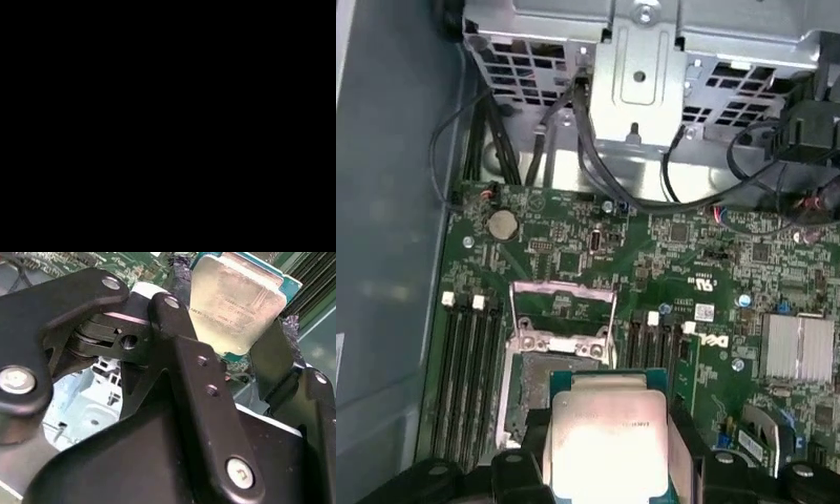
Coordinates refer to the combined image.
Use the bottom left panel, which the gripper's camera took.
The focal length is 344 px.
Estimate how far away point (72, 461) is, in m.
0.06
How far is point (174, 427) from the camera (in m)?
0.07
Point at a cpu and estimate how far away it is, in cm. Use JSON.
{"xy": [237, 304], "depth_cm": 14.7}
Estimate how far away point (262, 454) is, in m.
0.08
